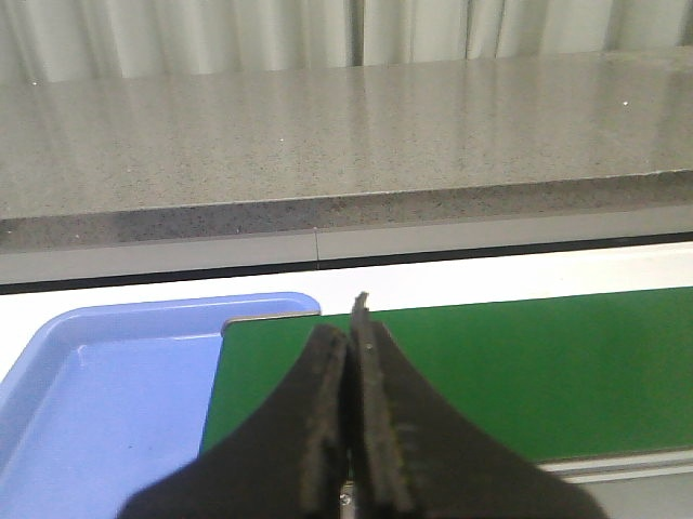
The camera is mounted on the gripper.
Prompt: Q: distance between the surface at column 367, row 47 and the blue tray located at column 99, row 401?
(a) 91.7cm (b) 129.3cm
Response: a

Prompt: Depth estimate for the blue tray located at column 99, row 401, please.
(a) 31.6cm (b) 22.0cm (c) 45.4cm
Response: c

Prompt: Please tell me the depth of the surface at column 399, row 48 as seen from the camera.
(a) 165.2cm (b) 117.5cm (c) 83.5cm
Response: b

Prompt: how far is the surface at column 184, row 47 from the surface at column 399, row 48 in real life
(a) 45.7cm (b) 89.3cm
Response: a

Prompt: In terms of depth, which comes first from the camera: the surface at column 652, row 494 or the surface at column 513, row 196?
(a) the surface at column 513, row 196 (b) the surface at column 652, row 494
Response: b

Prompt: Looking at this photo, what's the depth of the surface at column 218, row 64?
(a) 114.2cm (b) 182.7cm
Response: a

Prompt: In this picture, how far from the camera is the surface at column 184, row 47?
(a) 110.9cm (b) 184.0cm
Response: a

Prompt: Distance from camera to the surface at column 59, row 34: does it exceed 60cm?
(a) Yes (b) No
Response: a

